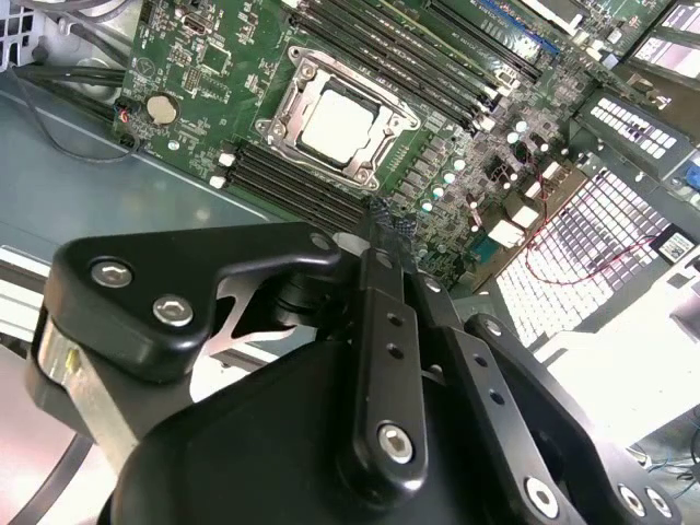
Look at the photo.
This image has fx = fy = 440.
closer to viewer pixel (x=511, y=428) vs pixel (x=385, y=131): pixel (x=511, y=428)
further back: pixel (x=631, y=470) or pixel (x=456, y=165): pixel (x=456, y=165)
camera-to-pixel (x=386, y=366) distance (centimetres): 7.7
depth at pixel (x=374, y=381) (centimetres): 7.2
